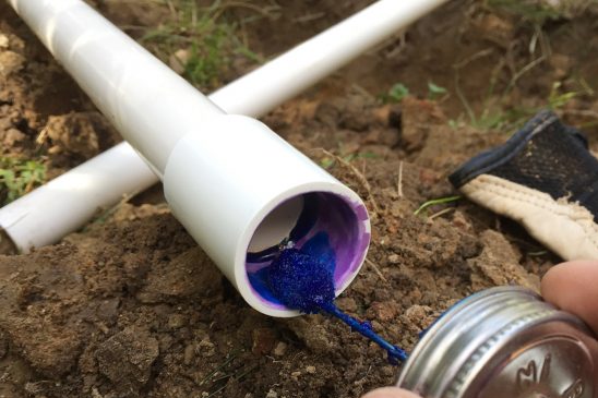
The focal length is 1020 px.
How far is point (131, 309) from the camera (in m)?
0.327
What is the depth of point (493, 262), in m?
0.353
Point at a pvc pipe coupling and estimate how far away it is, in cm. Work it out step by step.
Position in the image: (261, 204)
Opposite edges: (174, 149), (361, 265)
Span in pixels = sqrt((361 - 174)^2 + (265 - 149)^2) = 220 px
Real span ≈ 6.3 cm
Depth = focal length * real span / span in pixels = 1020 * 6.3 / 220 = 29.2 cm
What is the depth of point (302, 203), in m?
0.316
